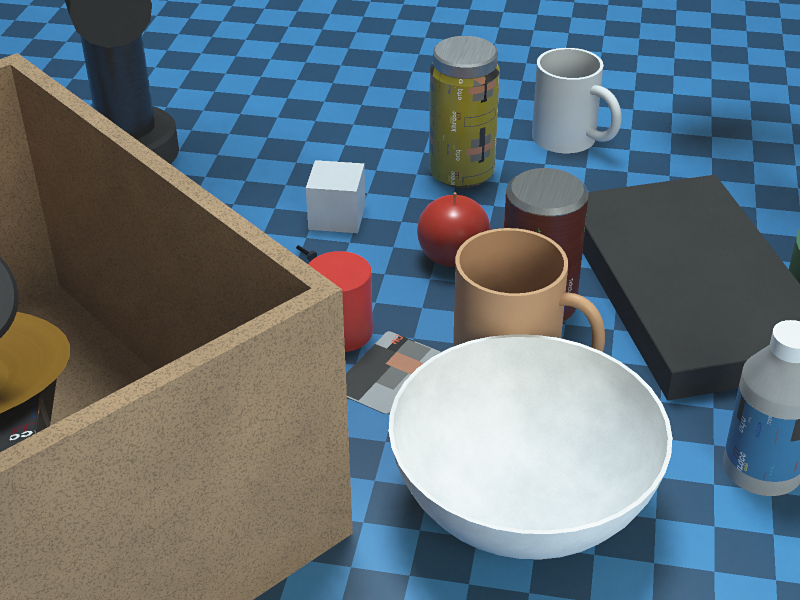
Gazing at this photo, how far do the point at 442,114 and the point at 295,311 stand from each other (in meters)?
0.490

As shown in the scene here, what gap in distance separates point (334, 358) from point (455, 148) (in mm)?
463

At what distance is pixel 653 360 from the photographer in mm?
1018

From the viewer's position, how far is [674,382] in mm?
990

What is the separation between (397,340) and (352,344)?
0.040m

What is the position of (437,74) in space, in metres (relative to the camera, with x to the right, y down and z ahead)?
(0.035, -0.208, 1.173)

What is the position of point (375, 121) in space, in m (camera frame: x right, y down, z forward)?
(-0.026, -0.188, 1.336)

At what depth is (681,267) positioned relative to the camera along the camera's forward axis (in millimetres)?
1087

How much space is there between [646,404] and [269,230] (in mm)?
432

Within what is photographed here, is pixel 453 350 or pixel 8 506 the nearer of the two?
pixel 8 506

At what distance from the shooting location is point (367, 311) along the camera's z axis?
103.9 centimetres

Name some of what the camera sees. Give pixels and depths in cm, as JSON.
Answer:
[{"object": "bowl", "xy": [529, 444], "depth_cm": 95.5}, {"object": "cube", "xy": [336, 196], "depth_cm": 115.7}]

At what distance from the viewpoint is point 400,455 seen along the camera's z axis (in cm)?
87.8

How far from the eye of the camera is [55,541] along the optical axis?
69.7 centimetres

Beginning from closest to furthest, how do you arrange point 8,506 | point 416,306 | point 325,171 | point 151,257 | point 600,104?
1. point 8,506
2. point 151,257
3. point 416,306
4. point 325,171
5. point 600,104

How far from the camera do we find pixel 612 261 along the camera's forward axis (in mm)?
1094

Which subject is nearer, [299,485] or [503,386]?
[299,485]

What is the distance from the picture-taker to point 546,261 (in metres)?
0.992
